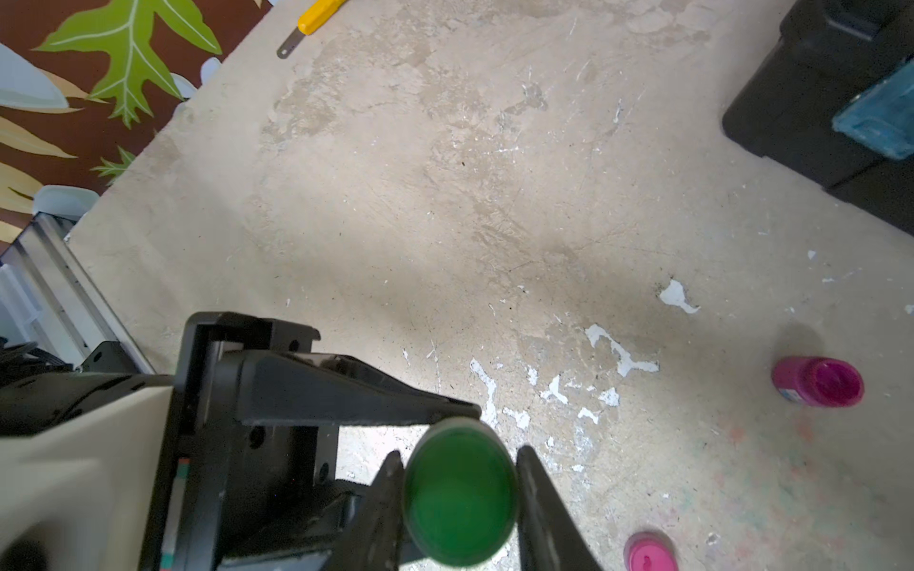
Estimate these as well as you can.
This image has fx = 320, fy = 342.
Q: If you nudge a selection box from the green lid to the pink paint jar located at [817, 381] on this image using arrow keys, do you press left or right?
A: Right
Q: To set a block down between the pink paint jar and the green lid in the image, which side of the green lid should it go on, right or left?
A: Right
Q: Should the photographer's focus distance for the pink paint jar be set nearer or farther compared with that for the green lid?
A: Farther
